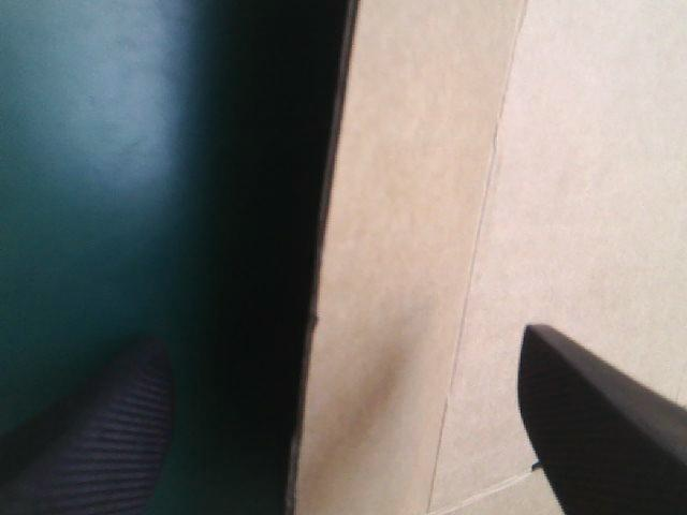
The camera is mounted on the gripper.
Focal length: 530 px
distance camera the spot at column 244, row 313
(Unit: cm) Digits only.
13.9

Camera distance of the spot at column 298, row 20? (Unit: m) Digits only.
0.126

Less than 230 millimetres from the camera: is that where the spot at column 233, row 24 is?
Yes.

